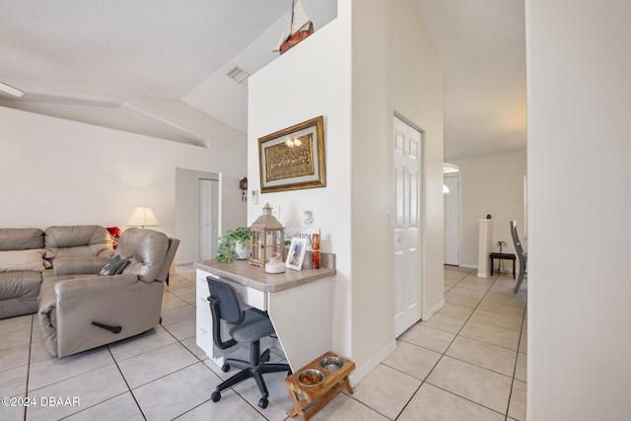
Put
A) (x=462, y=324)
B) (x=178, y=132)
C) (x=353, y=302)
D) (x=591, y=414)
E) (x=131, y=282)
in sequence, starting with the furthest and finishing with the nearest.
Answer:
(x=178, y=132)
(x=462, y=324)
(x=131, y=282)
(x=353, y=302)
(x=591, y=414)

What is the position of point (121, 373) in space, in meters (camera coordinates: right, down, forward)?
(-1.47, 1.24, 1.88)

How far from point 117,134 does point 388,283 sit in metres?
5.21

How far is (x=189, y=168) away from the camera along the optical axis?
5.38 m

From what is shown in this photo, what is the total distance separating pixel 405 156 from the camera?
2.60m

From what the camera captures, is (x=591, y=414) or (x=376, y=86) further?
(x=376, y=86)

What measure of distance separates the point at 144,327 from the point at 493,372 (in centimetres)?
311

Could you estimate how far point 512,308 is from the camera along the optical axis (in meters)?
3.25

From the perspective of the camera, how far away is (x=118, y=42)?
2939 mm

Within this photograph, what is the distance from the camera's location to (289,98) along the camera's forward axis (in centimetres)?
220

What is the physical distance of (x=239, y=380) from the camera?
5.48 ft

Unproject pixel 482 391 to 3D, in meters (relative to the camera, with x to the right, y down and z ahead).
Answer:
(1.15, 1.24, 1.70)

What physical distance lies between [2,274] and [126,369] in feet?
8.05

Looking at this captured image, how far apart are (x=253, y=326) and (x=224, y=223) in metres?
4.58

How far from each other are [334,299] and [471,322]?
1972mm

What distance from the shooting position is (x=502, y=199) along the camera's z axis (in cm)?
551

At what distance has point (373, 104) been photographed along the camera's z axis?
2.02 meters

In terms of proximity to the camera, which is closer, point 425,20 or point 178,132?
point 425,20

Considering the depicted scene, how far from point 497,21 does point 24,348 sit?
219 inches

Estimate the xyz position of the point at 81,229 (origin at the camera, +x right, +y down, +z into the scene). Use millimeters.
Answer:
(-3666, 293, 3871)

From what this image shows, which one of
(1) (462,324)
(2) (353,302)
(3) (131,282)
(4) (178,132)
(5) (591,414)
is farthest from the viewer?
(4) (178,132)

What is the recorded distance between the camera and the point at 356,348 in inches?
71.2

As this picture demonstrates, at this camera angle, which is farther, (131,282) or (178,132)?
(178,132)
